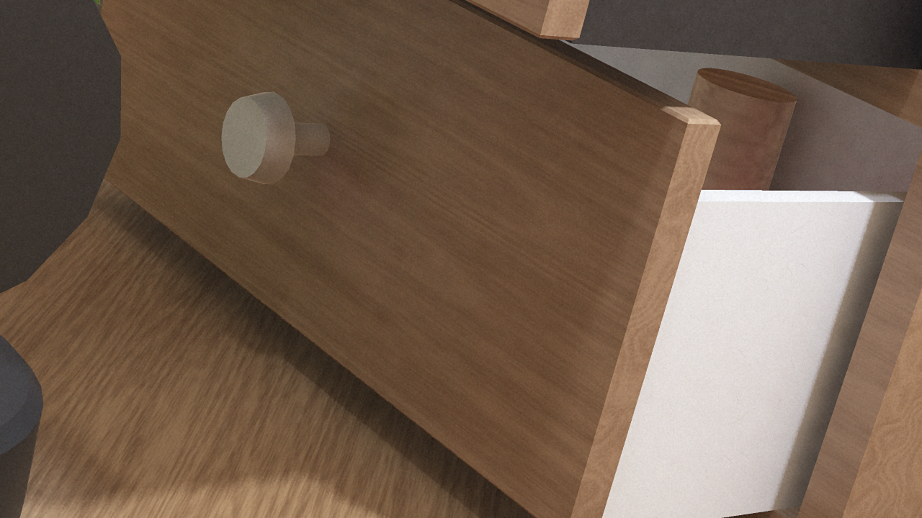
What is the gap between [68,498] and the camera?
19.91 inches

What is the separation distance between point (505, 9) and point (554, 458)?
132 mm

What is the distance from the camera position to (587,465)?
0.51 metres

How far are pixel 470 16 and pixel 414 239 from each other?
67 millimetres

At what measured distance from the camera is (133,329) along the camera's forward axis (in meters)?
0.62

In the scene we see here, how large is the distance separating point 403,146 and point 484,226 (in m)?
0.04

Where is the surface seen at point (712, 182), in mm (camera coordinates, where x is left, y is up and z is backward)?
(-88, 27, -686)

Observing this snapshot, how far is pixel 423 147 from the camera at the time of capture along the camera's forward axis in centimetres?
56.0

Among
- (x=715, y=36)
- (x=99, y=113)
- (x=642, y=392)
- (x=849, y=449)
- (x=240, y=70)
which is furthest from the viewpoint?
(x=240, y=70)

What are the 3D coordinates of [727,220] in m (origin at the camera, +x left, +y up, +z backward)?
(-0.069, 0.010, -0.508)

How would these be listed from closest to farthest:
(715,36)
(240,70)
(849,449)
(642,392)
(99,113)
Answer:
(99,113) → (715,36) → (642,392) → (849,449) → (240,70)

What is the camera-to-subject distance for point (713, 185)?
0.69 meters

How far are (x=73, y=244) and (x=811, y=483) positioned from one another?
26.9 centimetres

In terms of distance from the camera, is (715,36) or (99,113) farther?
(715,36)

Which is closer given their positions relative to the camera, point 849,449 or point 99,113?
point 99,113

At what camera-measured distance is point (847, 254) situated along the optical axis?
21.49 inches

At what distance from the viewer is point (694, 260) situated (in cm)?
50.7

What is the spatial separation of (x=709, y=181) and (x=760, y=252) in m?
0.17

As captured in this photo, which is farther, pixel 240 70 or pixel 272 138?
pixel 240 70

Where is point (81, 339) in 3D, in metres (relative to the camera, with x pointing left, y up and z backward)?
(0.116, -0.025, -0.602)

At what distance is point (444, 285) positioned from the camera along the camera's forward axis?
1.817ft

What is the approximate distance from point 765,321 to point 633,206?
2.51 inches

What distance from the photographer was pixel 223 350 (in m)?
0.62
